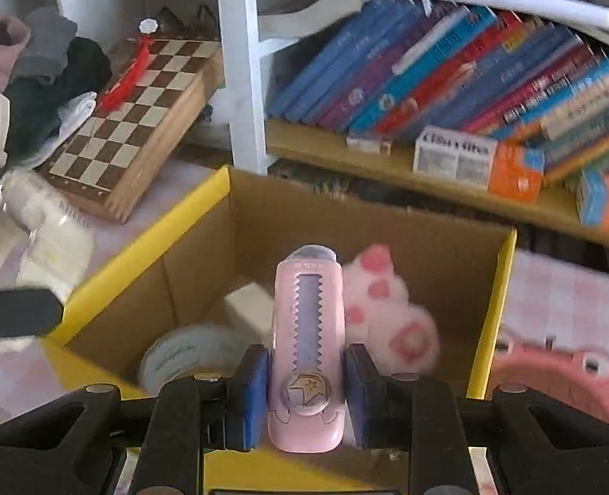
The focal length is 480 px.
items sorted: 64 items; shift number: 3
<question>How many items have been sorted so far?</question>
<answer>So far, 64 items have been sorted.</answer>
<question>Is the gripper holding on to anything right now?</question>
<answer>Yes, it is holding a pink utility cutter with a star on it.</answer>
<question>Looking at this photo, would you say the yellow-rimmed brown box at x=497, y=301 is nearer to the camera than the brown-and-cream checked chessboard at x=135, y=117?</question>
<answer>yes</answer>
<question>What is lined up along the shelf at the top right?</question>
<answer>A row of books</answer>
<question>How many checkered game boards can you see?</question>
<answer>There is one checkered game board.</answer>
